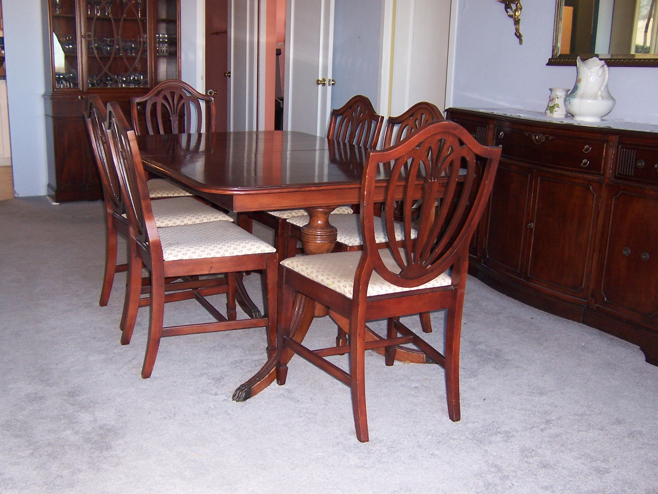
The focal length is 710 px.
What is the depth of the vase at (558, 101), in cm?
348.4
